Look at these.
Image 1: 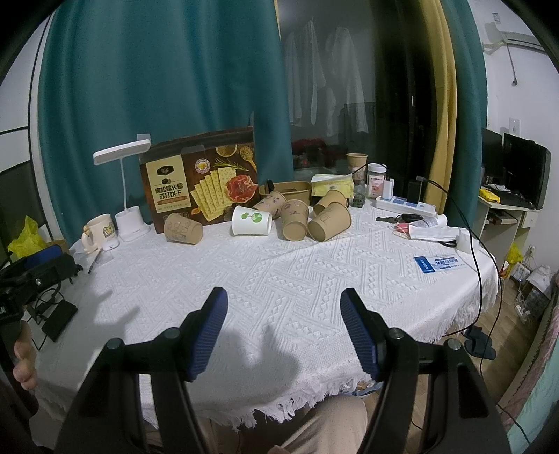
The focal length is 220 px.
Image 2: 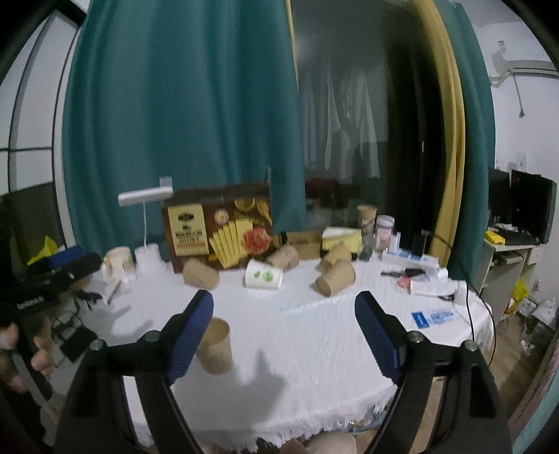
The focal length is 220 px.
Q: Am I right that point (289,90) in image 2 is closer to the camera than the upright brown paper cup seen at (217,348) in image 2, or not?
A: No.
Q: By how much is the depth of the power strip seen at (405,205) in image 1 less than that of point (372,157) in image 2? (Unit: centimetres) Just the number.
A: 75.7
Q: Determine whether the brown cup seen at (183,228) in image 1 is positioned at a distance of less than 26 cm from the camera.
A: No.
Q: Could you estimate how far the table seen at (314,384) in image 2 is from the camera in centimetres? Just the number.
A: 27.0
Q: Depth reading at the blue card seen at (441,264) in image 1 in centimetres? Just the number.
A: 34.4
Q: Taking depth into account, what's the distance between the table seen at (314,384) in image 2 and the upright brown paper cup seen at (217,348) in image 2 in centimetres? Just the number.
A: 15.9
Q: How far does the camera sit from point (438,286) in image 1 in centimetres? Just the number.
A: 29.6
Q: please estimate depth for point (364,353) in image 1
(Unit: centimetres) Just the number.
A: 7.4
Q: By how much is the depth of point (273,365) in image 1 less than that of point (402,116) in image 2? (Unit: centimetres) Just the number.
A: 74.8
